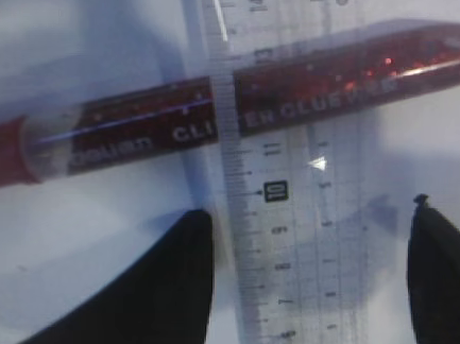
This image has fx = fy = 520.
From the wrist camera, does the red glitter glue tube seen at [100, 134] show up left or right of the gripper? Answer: left
